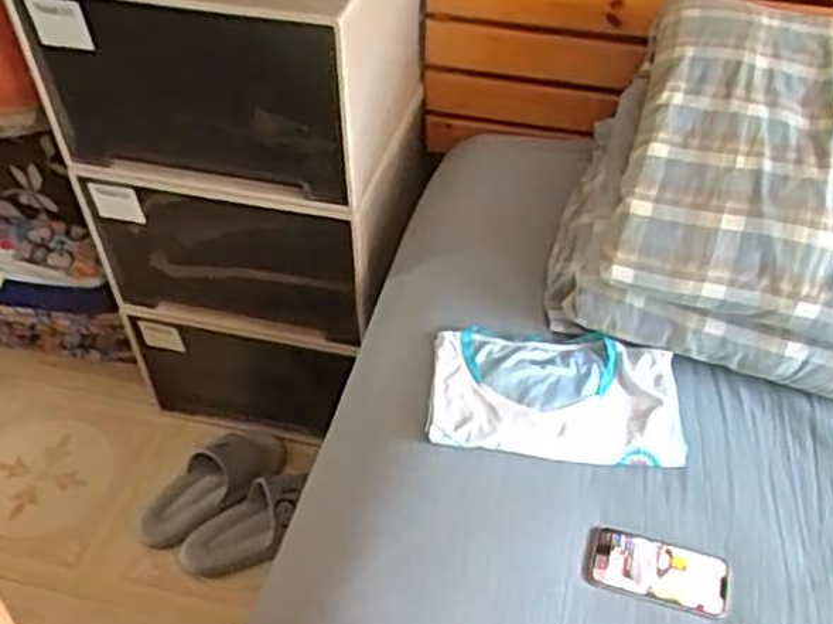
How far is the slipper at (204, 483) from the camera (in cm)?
151.0
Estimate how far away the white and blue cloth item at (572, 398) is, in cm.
105.5
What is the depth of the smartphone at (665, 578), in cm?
92.9
